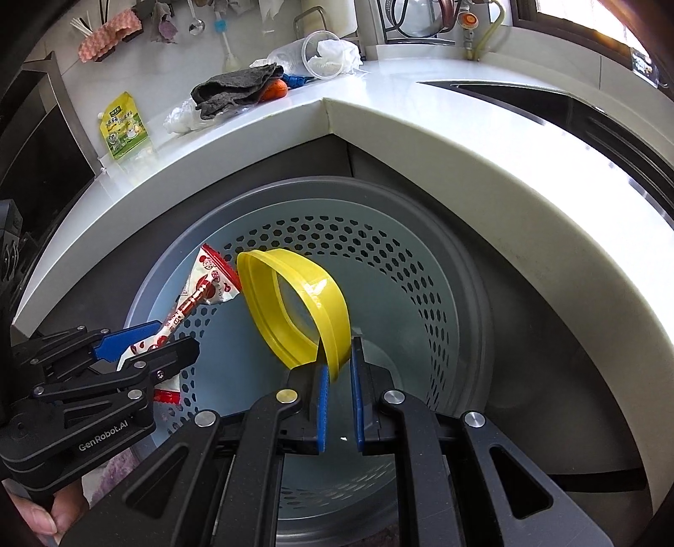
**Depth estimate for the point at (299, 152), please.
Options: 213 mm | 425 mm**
213 mm

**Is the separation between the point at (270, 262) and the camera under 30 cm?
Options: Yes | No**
Yes

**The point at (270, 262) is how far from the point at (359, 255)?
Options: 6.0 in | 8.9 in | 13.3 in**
6.0 in

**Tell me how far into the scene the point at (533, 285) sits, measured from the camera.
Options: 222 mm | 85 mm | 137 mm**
85 mm

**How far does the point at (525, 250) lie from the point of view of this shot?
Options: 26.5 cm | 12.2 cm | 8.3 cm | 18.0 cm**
8.3 cm

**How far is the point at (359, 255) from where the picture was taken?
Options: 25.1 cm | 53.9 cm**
25.1 cm

